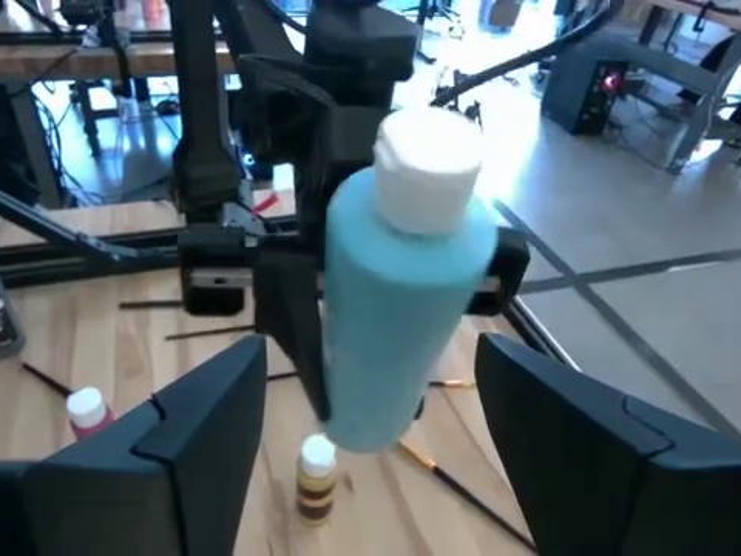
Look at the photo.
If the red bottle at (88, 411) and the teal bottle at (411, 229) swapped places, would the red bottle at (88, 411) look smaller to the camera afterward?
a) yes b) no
b)
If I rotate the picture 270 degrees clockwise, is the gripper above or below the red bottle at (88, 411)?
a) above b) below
a)
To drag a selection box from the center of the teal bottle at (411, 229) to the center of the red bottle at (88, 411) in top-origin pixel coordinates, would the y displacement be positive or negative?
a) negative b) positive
b)
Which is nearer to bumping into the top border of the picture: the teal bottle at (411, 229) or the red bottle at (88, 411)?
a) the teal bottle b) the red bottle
a)
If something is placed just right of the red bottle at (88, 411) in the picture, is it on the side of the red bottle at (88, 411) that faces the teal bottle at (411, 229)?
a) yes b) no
a)
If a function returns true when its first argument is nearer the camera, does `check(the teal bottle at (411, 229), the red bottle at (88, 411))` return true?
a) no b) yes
b)
